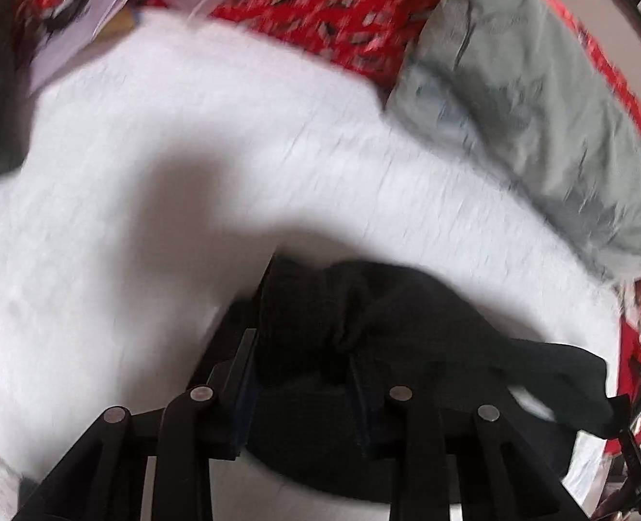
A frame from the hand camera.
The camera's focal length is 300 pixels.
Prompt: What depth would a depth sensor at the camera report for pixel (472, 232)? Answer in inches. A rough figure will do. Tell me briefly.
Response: Estimated at 12 inches.

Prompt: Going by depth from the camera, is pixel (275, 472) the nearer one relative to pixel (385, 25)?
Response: yes

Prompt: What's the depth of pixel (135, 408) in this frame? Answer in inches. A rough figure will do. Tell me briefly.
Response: Roughly 6 inches from the viewpoint.

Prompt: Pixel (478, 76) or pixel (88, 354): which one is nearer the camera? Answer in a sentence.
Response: Pixel (88, 354) is in front.

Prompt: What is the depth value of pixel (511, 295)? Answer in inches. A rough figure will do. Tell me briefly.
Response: Approximately 12 inches.

